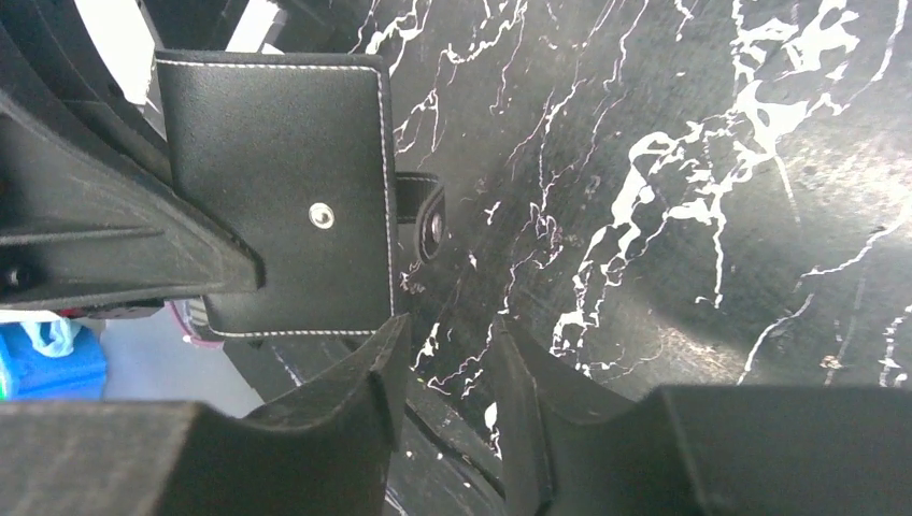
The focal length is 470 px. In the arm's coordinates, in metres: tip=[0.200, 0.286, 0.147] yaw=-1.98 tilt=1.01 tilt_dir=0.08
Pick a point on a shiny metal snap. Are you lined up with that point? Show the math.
Shiny metal snap: pixel (321, 214)
Going straight down, the gripper lands at: (596, 291)
Gap right in the picture ≈ -0.042 m
Gap up in the picture ≈ 0.035 m
Picture right, in the arm's axes = (cos(yaw), sin(yaw)) = (cos(-1.98), sin(-1.98)) = (-0.398, -0.917)
Picture up, in the arm's axes = (-sin(yaw), cos(yaw)) = (0.917, -0.398)
Move = gap right · picture right + gap up · picture up = -0.042 · (-0.398, -0.917) + 0.035 · (0.917, -0.398) = (0.049, 0.025) m
Target = tip + move = (0.200, 0.286) + (0.049, 0.025) = (0.249, 0.311) m
Length of the move = √(0.049² + 0.025²) = 0.055 m
Lined up (within 0.02 m)? 0.055 ≥ 0.02, so no
